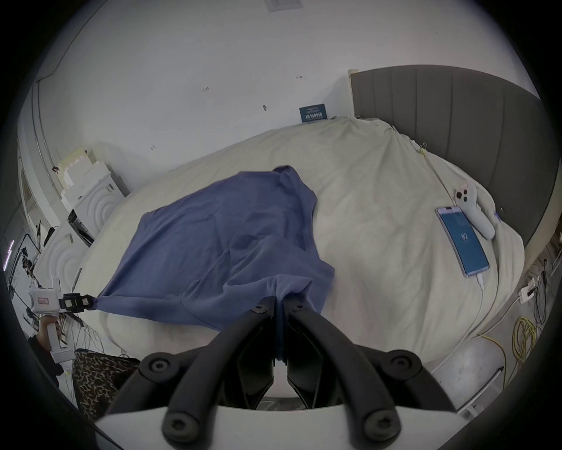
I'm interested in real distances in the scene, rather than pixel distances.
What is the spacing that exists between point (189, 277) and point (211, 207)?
8.18 inches

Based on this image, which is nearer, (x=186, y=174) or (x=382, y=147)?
(x=382, y=147)

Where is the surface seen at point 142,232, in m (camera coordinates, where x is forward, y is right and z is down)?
(0.473, -0.512, 0.025)

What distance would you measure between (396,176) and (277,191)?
296 millimetres

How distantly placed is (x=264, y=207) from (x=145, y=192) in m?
1.081

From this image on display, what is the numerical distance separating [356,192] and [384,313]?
24.7 centimetres

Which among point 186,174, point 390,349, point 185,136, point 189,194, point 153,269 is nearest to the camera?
point 390,349

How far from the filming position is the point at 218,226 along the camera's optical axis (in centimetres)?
36.4

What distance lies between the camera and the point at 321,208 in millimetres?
328

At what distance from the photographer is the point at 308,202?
0.334m

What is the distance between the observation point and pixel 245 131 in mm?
1053

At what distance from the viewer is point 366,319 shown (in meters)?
0.171

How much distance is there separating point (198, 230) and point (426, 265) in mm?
470

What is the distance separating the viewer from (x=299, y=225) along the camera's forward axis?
0.315 metres

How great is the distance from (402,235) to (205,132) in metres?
1.307

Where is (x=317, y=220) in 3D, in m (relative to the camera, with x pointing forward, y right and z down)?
(0.309, 0.069, -0.009)

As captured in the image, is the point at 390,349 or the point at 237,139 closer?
the point at 390,349

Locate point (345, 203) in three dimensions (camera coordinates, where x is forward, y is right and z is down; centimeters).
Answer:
(31.8, 12.9, -4.5)

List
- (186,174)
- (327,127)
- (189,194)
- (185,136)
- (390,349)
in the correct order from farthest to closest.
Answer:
(185,136), (186,174), (327,127), (189,194), (390,349)

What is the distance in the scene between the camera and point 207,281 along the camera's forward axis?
0.260 metres

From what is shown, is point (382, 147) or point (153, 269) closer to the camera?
point (153, 269)

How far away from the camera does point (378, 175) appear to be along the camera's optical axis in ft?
1.130

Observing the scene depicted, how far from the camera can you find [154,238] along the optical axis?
0.408 m
